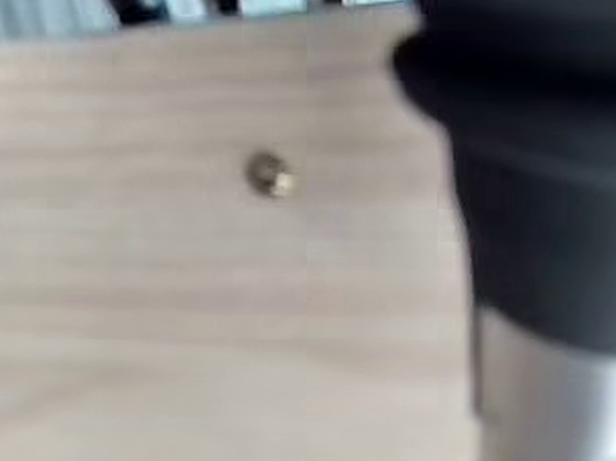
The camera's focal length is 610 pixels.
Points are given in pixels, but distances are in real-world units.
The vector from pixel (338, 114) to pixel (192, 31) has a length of 3.6 cm.
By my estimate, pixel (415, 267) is 12.8 cm from the camera.
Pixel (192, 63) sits 13.0 cm from the camera.
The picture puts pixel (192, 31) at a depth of 12.8 cm.
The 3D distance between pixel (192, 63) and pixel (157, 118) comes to 1.6 cm.
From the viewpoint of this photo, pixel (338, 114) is 12.2 cm away.
